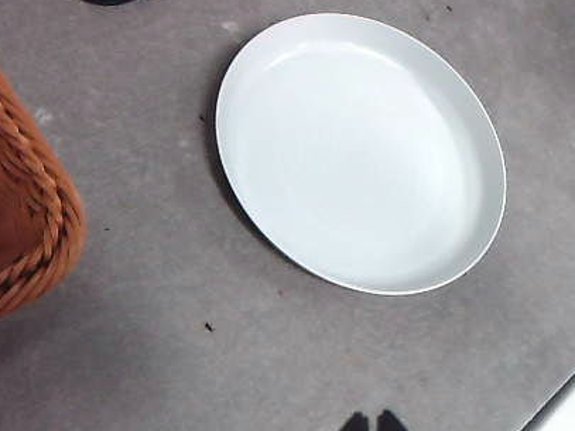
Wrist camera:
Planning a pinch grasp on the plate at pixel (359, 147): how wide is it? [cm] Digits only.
18.9
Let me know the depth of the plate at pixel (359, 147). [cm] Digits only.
40.0
